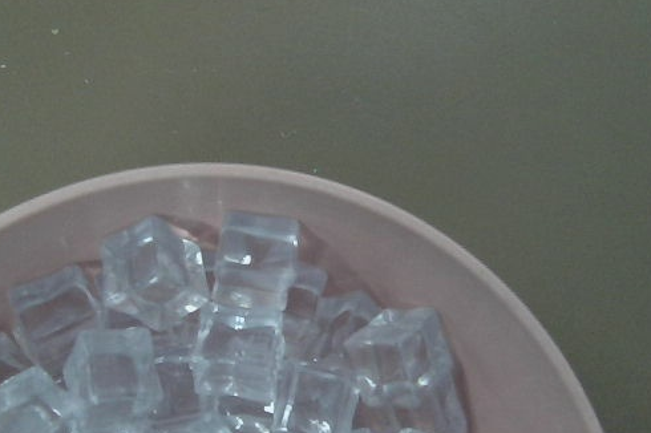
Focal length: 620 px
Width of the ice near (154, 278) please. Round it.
Around 0.03m across.

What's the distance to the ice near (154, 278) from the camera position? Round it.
It's about 0.18m away.

